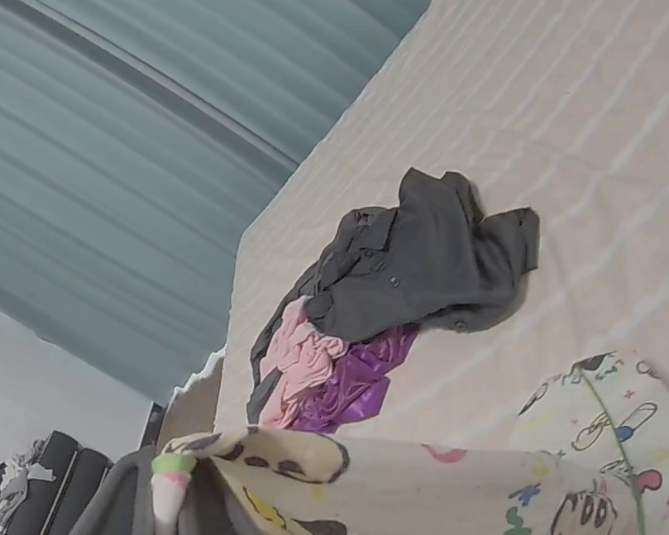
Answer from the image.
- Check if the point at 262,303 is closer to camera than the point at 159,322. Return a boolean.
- True
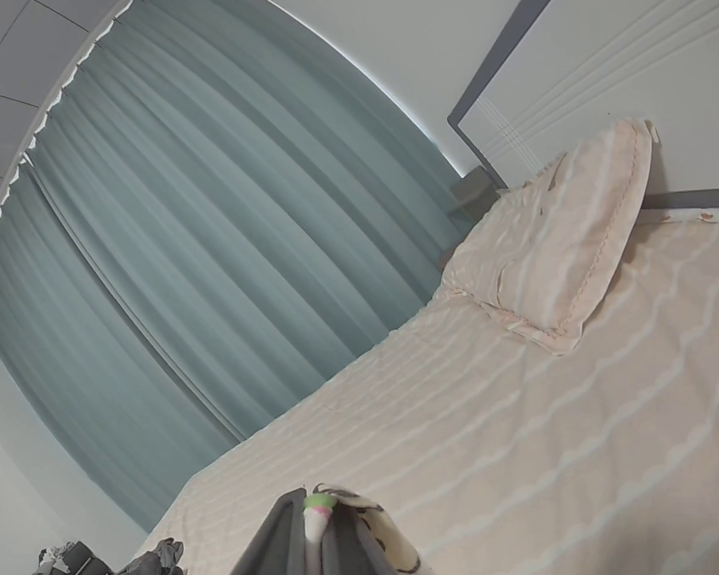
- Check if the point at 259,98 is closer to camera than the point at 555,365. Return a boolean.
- False
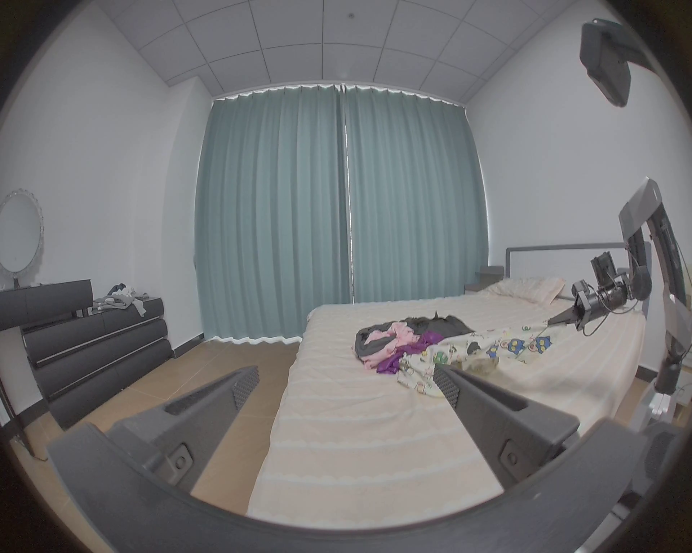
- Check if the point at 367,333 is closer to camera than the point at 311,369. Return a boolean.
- False
